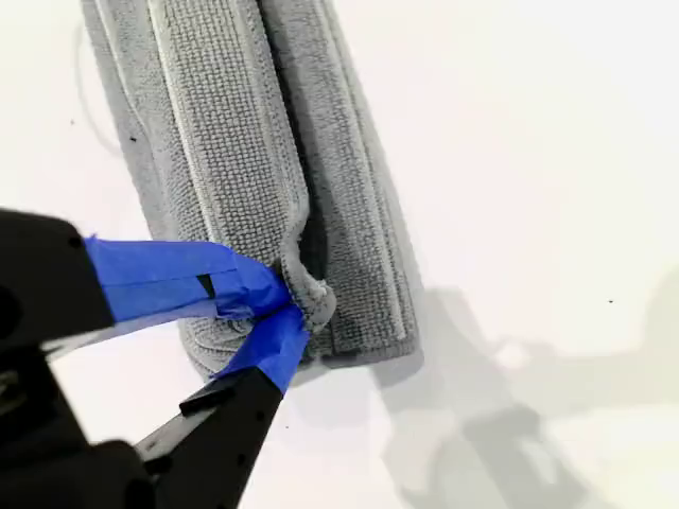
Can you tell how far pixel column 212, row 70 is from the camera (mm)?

Approx. 153 mm.

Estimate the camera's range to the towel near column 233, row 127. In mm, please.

Approx. 152 mm.

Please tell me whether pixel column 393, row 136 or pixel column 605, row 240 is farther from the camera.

Pixel column 393, row 136.

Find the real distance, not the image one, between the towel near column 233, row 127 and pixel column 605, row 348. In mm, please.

Approx. 136 mm.

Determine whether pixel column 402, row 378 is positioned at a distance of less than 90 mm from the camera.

Nope.

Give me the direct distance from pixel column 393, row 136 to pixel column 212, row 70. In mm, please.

Approx. 64 mm.

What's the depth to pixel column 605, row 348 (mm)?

Approx. 151 mm.

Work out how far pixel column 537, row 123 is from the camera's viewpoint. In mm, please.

Approx. 147 mm.

